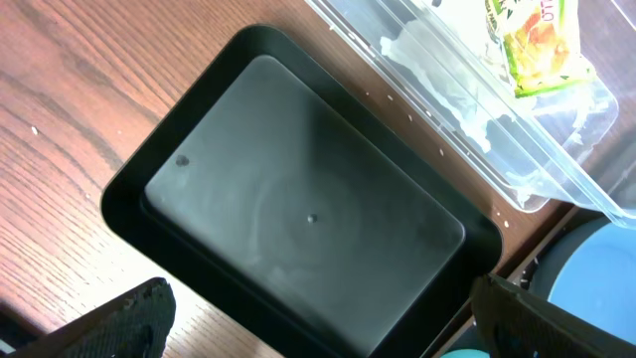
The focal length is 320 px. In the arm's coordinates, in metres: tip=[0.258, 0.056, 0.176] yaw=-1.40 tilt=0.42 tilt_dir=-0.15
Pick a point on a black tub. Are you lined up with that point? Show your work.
Black tub: at (299, 210)
Where the gripper would land: (289, 207)
Error right in the image ~ 0.009 m
Error up in the image ~ -0.003 m
Image right, in the arm's axes = (cos(yaw), sin(yaw)) = (cos(-1.40), sin(-1.40)) = (0.170, -0.985)
Image up, in the arm's axes = (-sin(yaw), cos(yaw)) = (0.985, 0.170)
Move = error right * image right + error up * image up = 0.009 * (0.170, -0.985) + (-0.003) * (0.985, 0.170) = (-0.001, -0.009) m
Goal = tip + move = (0.258, 0.056) + (-0.001, -0.009) = (0.257, 0.047) m
Length of the move = sqrt((-0.001)**2 + (-0.009)**2) = 0.009 m
Lined up (within 0.02 m)? 0.009 < 0.02, so yes
